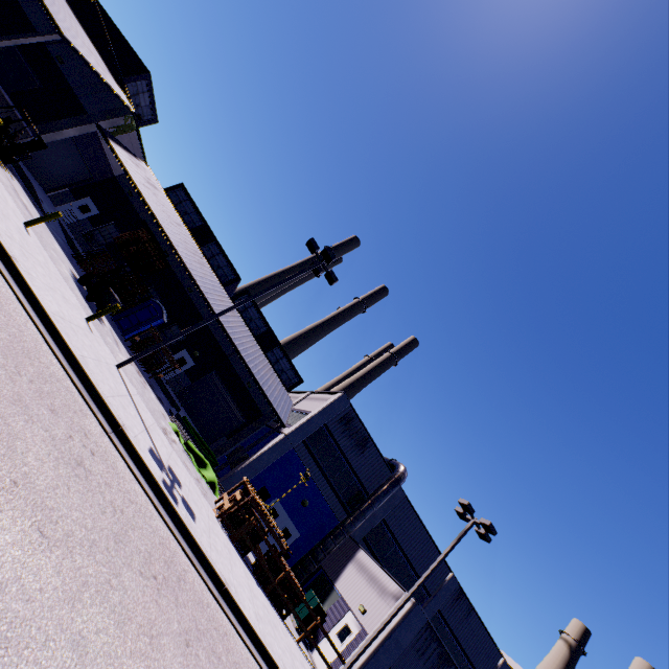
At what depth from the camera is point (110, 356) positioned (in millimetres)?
12602

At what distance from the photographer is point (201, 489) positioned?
592 inches

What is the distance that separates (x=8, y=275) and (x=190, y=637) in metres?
8.85

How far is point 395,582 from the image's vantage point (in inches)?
675

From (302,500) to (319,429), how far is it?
463cm

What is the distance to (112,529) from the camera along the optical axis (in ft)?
18.4

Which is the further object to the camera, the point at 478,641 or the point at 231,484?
the point at 478,641

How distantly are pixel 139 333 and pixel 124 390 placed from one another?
11212 millimetres

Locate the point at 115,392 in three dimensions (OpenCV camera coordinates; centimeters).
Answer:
(-660, 175, 1009)

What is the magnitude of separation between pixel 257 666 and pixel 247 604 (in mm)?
1595

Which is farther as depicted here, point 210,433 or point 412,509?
point 210,433

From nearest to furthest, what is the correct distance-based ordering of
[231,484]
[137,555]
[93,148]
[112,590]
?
[112,590] → [137,555] → [231,484] → [93,148]

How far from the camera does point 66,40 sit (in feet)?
55.7

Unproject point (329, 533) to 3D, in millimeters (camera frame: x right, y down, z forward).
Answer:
(-304, 12864, 21609)

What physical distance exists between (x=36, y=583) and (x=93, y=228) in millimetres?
30165

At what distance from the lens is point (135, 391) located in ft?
43.4

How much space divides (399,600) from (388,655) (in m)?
2.07

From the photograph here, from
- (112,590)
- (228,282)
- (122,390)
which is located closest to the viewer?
(112,590)

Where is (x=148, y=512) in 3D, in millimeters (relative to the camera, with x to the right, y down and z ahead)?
(-4242, 4075, 7648)

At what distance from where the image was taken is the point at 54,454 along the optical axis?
209 inches

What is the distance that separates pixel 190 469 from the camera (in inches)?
613

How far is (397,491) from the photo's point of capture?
2445cm

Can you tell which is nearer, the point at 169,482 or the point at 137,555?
the point at 137,555
